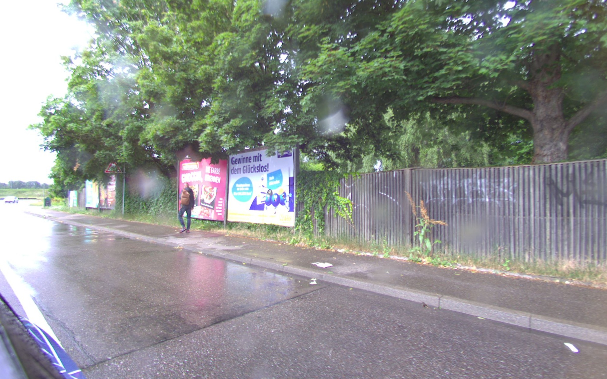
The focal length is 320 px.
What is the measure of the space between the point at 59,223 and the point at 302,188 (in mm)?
16651

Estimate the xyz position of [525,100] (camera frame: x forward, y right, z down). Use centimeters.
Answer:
(721, 518, -195)

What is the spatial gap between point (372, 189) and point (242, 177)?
537cm

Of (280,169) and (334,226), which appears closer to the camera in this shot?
(334,226)

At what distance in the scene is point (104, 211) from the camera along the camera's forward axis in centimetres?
2239

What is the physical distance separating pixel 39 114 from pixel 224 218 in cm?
1111

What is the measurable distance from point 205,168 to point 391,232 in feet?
28.1

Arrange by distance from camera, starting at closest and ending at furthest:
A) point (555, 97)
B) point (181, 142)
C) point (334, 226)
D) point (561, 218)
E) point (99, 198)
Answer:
point (561, 218) < point (555, 97) < point (334, 226) < point (181, 142) < point (99, 198)

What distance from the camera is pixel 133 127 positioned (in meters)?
14.3

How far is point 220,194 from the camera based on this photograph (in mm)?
12495

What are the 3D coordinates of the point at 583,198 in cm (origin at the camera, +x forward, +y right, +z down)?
(540, 486, 17)

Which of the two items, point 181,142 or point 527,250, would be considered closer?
point 527,250

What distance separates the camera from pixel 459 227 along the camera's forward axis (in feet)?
21.9

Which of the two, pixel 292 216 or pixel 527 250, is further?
pixel 292 216

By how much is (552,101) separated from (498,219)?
262 cm

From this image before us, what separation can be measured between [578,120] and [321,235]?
252 inches

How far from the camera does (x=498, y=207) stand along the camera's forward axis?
20.3 feet

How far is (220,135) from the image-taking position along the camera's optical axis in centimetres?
857

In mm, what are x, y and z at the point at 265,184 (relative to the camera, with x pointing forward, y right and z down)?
(10673, -1115, -121)

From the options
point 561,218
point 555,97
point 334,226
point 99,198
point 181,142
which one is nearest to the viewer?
point 561,218

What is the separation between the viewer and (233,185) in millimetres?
11957

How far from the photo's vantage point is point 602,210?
5.22 metres

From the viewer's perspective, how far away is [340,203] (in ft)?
28.4
